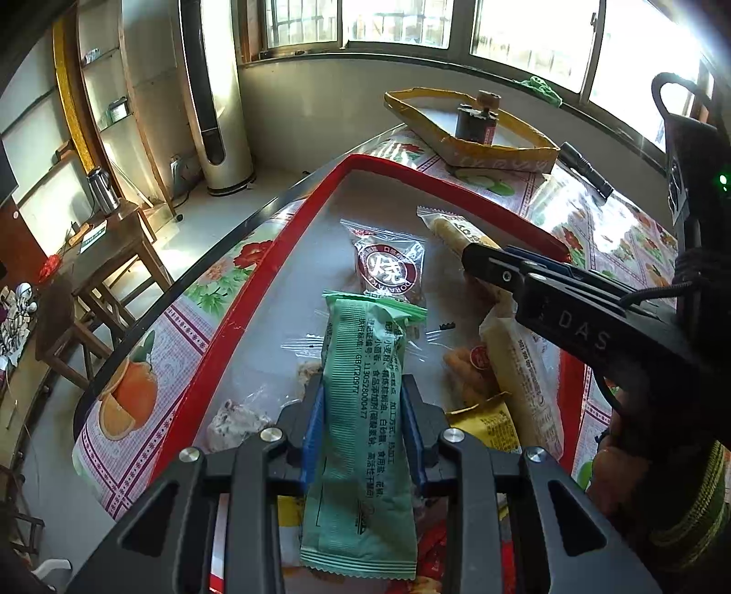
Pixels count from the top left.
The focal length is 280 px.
### Estimate how far the point at (x=246, y=210) lies from the point at (x=505, y=141) in the physical scene. I need it in cm. Reply in plain English.
Roughly 156.2 cm in a straight line.

### What's the z-distance of the point at (x=246, y=210) from the camera, in cm? Reply in plain English.
Close to 155.8 cm.

### Tell me how far into the scene the point at (x=434, y=536) sits, measured from the camera. I need it in cm. Reply in plain English.
Depth: 9.5 cm.

### How long would a straight line from the point at (x=244, y=318) to the point at (x=392, y=394) be, in cm? Reply in plain English.
Straight line: 9.1 cm.

### Looking at this photo, what's the depth of the point at (x=244, y=318), in cm? Reply in plain English.
Close to 14.5 cm.

